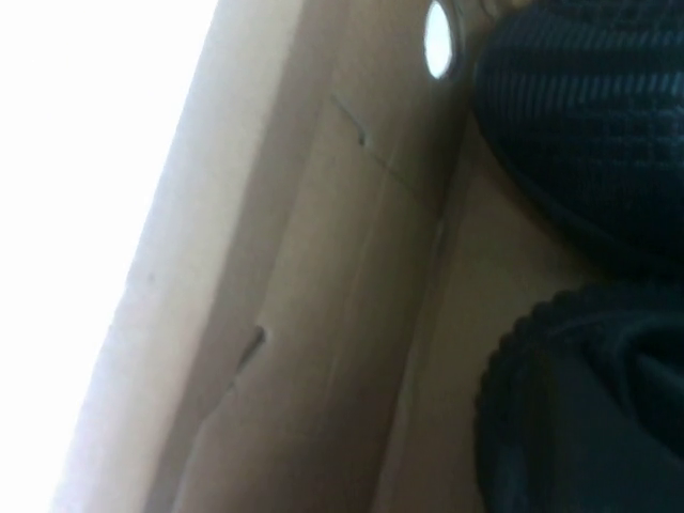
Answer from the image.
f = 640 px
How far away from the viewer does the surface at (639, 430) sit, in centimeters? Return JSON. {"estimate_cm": 7.8}
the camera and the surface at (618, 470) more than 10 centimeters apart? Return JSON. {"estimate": false}
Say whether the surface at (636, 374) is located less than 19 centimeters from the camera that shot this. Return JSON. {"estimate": true}
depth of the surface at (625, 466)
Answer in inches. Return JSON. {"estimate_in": 2.6}
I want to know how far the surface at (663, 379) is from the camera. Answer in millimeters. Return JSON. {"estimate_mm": 96}
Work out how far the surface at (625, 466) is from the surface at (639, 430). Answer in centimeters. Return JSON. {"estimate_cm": 1.4}
